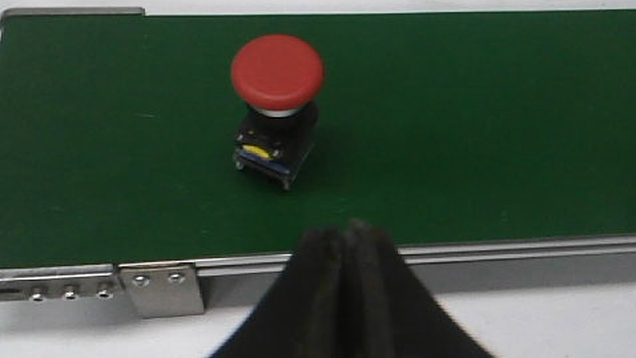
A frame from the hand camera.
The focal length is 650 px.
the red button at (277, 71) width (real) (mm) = 38
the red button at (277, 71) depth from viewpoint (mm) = 275
